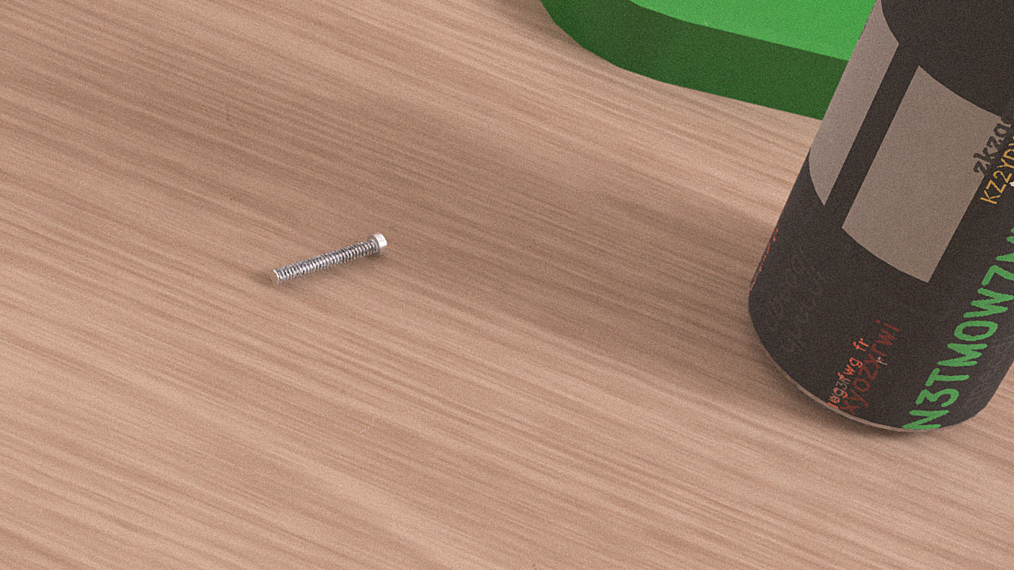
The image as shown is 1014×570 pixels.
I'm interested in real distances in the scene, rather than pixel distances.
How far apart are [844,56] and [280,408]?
0.544 ft

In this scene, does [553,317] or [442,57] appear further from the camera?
[442,57]

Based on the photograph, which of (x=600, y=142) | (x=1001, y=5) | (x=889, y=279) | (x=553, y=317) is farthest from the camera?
(x=600, y=142)

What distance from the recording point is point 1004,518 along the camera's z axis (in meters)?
0.371

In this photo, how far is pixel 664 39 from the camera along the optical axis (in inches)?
17.30

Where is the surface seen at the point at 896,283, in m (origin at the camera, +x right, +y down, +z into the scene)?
(0.070, 0.000, 0.352)

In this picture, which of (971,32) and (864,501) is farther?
(864,501)

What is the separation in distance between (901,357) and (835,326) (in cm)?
1.3

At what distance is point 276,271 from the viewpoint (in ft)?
1.204

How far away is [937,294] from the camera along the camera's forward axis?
1.151 ft

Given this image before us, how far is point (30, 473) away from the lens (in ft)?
1.062

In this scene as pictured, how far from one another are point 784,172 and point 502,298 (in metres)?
0.085

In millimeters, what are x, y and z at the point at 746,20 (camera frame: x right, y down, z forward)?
(57, -63, 468)

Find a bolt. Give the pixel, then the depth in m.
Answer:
(331, 259), 0.373 m

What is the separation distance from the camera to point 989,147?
329mm

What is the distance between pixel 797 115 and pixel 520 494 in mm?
144

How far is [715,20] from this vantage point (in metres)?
0.438

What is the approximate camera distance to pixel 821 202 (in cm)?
36.0
